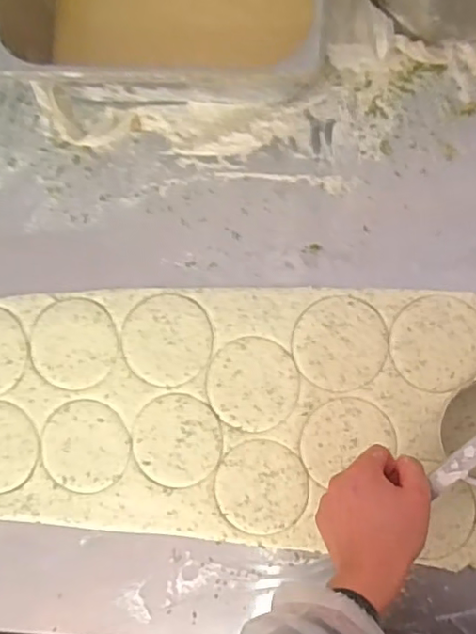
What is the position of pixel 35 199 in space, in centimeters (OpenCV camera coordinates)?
(-21.5, -12.1, 73.4)

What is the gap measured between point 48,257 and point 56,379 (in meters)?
0.139

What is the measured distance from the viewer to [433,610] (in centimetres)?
55.8

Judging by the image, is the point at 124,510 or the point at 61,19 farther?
the point at 61,19

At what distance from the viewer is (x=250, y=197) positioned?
0.674 m

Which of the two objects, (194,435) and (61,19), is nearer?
(194,435)

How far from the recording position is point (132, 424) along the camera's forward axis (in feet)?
2.161

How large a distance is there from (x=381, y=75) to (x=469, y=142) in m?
0.118

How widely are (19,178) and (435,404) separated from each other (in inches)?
20.49

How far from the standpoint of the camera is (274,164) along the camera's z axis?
2.212ft

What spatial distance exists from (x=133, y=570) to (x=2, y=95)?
1.803 ft

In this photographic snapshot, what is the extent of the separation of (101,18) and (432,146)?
37.2cm

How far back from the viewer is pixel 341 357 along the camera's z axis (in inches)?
24.22

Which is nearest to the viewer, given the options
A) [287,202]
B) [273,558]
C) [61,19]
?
[273,558]

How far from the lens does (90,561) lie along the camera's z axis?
660 millimetres

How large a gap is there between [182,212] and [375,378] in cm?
27.8

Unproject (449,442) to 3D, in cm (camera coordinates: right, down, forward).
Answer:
(21.2, 12.6, 56.7)

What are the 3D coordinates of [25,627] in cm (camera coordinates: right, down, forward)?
(-23.3, 34.8, 67.1)

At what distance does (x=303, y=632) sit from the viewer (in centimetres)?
38.7

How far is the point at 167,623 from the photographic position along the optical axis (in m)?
0.628

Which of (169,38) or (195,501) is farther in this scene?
(169,38)

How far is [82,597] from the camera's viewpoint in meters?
0.658

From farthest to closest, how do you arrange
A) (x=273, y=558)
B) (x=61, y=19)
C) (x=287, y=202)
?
(x=61, y=19)
(x=287, y=202)
(x=273, y=558)
